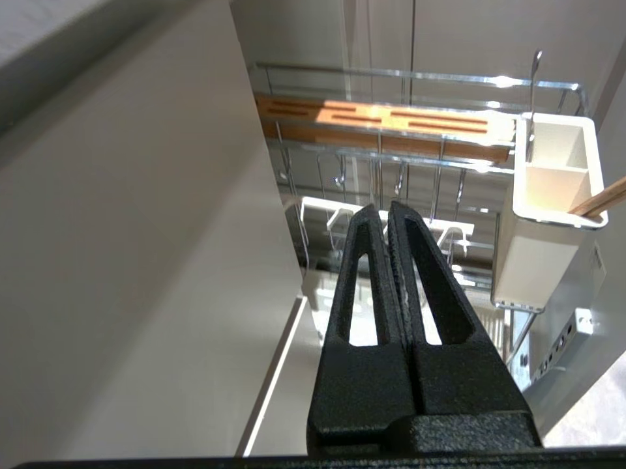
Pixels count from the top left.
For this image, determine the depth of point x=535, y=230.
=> About 39.3 centimetres.
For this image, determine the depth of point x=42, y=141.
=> About 17.1 centimetres.
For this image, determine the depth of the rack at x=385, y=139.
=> About 50.3 centimetres.
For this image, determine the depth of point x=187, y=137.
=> About 26.2 centimetres.
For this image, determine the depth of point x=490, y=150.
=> About 46.2 centimetres.
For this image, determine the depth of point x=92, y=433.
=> About 22.1 centimetres.
